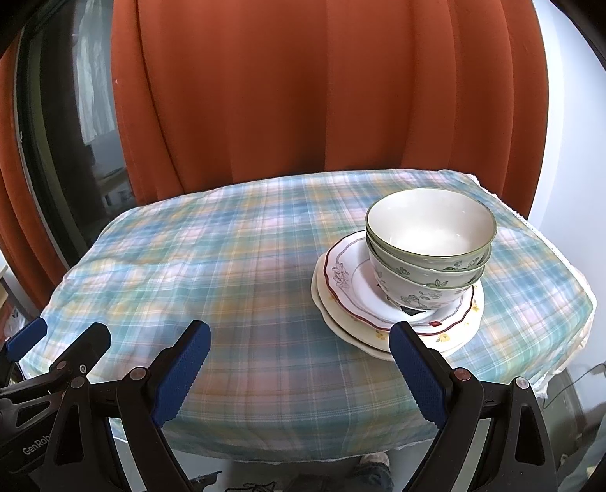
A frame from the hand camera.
please estimate depth for pixel (437, 79)
No need to be exact. Write numbers in words.
Answer:
eighteen inches
Say the depth of the plates located at (342, 273). No need to be exact. Write numbers in words.
Answer:
ten inches
From where this photo was taken, how far away is pixel (222, 162)? No need to be exact. Write numbers in words.
Answer:
twenty-four inches
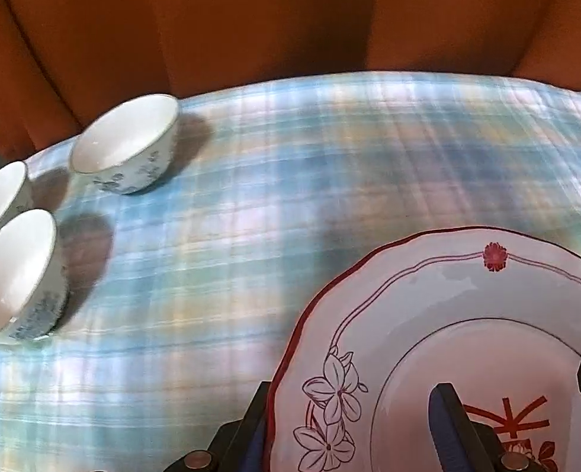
please estimate depth for pixel (231, 296)
No need to be exact. Write numbers in words.
Answer:
eleven inches
Say the depth of the red-rimmed plate located at (471, 350). No need to be exact. Write numbers in words.
Answer:
four inches
From where this photo was taken, how far away is the table located at (411, 167)? No need to be exact. Write numbers in words.
Answer:
thirteen inches
